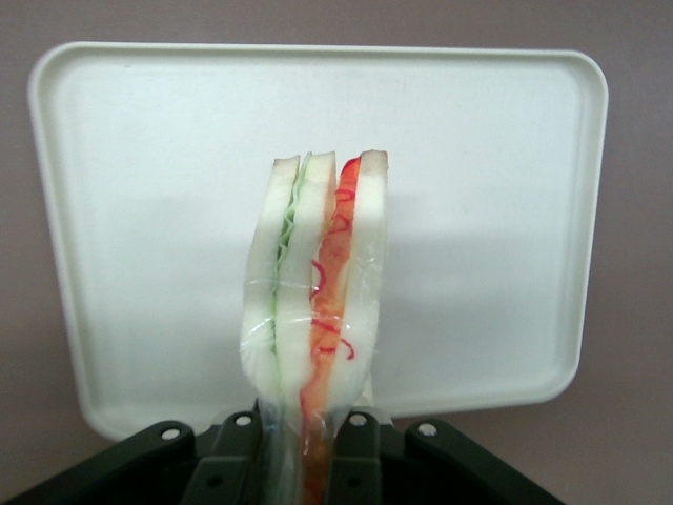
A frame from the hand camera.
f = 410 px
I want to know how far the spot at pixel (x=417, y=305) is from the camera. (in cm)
approximately 30.9 cm
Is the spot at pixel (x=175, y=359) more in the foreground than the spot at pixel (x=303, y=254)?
no
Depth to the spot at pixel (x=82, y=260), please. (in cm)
approximately 27.1 cm
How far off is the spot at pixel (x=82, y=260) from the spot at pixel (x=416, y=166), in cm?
approximately 23.6 cm
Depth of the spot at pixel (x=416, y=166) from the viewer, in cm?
approximately 28.8 cm
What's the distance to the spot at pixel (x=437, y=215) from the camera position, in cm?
approximately 29.6 cm
